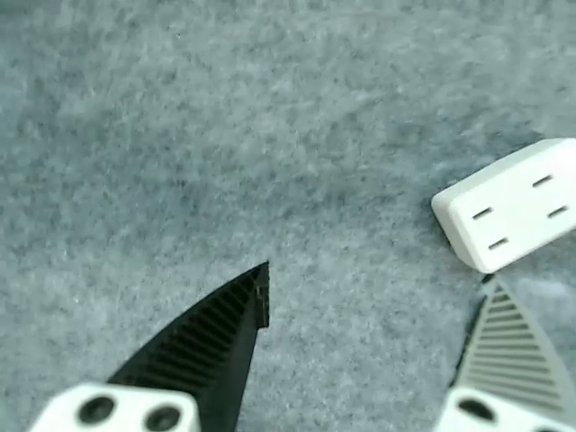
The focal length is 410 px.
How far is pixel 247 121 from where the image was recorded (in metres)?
0.152

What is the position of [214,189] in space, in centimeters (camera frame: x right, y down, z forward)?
(-2.8, -1.0, 15.7)

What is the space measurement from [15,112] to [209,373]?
135 mm

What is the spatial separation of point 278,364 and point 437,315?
0.067 meters

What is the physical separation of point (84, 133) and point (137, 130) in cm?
2.1

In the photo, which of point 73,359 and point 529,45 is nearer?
point 529,45

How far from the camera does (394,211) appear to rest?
156 mm

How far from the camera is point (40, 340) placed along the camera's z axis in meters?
0.171

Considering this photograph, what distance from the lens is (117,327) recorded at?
167 mm

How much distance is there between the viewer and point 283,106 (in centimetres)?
15.1

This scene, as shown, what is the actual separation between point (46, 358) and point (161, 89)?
122 mm

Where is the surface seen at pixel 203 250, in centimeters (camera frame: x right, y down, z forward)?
(-3.3, 1.4, 16.1)

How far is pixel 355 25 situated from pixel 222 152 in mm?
66

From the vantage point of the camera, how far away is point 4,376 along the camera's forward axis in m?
0.175

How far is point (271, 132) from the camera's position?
0.152m

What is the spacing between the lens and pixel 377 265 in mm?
159

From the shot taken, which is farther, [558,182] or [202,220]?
[202,220]

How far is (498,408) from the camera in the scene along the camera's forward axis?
7.1cm

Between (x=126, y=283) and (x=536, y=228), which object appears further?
(x=126, y=283)

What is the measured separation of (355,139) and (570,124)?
3.03 inches

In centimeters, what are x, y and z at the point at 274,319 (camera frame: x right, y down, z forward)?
(-0.5, 4.2, 16.5)
